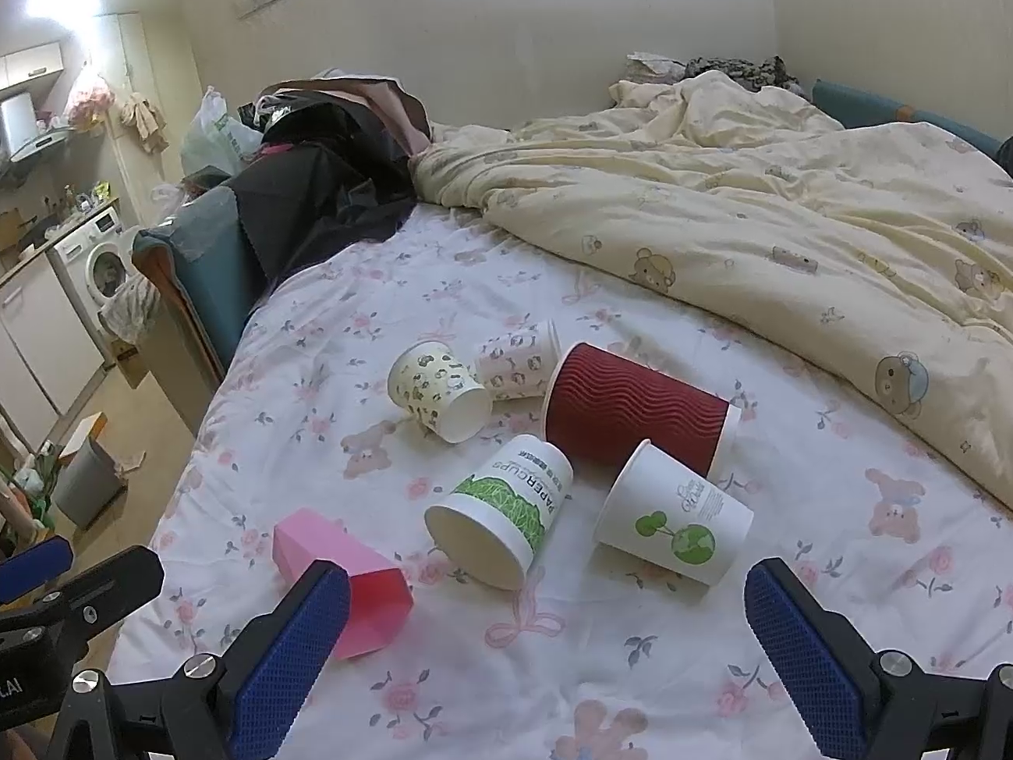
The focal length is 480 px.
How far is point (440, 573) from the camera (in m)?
0.30
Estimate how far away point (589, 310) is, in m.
0.52
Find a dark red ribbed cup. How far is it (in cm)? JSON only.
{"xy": [638, 408], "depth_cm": 31.8}
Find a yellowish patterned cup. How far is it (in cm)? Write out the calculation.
Pixel: (439, 392)
Edge pixels: (398, 357), (484, 426)
Span in pixels = sqrt((484 - 398)^2 + (426 - 357)^2) = 110 px
Real span ≈ 9.2 cm
Depth = focal length * real span / span in pixels = 480 * 9.2 / 110 = 40.1 cm
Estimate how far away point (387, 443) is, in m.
0.40
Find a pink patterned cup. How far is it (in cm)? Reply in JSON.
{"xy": [517, 361], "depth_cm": 39.3}
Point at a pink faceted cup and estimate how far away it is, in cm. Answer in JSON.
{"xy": [377, 612], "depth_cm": 25.9}
